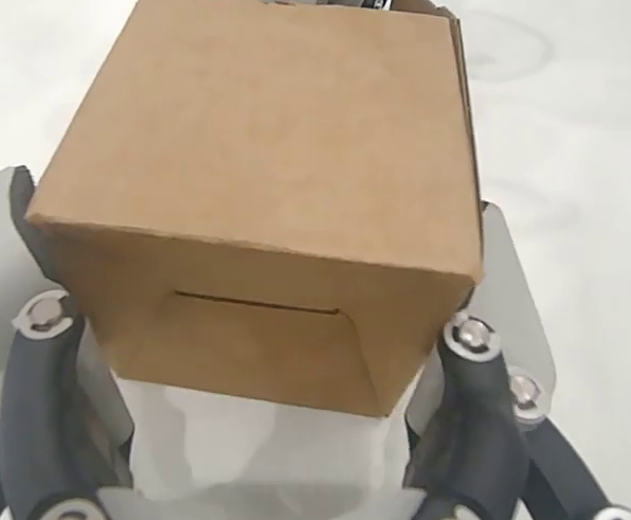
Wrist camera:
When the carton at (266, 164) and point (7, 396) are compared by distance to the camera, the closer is point (7, 396).
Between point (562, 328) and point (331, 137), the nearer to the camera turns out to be point (331, 137).
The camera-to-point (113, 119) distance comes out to 10.1 centimeters.
